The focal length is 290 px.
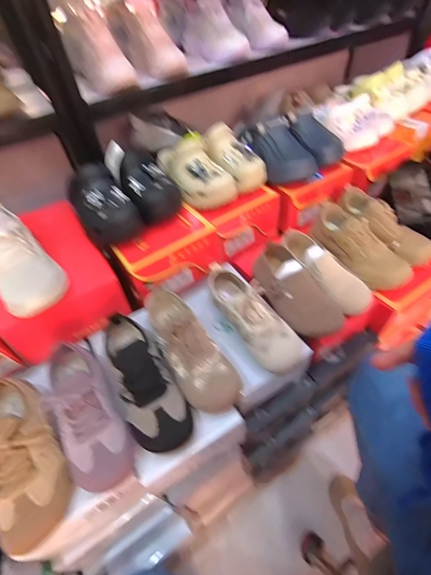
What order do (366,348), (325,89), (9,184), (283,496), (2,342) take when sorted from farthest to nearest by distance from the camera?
(325,89) > (9,184) > (283,496) > (366,348) > (2,342)

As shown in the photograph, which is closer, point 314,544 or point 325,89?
point 314,544

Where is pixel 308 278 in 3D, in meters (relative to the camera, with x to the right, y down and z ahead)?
(0.176, -0.017, 0.559)

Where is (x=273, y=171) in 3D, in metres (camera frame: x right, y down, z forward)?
(0.134, -0.269, 0.684)

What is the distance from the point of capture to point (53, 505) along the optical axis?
0.356 metres

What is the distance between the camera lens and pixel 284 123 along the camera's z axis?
68.2 centimetres

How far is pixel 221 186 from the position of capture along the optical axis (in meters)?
0.594

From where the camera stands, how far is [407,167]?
2.290 feet

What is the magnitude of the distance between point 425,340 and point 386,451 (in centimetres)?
33.8

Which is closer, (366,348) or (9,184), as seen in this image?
(366,348)

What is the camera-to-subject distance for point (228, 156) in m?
0.631

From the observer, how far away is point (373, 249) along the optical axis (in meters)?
0.594

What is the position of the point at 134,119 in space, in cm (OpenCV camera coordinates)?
(-19.6, -40.9, 71.7)

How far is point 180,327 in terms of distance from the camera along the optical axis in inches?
16.91

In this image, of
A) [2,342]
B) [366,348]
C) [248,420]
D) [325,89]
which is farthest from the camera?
[325,89]

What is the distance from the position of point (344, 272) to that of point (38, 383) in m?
0.594

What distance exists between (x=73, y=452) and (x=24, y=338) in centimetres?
19.8

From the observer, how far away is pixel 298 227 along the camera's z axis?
726 mm

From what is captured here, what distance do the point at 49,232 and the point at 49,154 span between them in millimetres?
458

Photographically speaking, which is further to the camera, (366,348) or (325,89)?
(325,89)

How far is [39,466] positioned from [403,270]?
2.242ft

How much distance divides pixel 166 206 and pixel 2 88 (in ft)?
1.414

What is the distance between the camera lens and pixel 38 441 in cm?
38.6
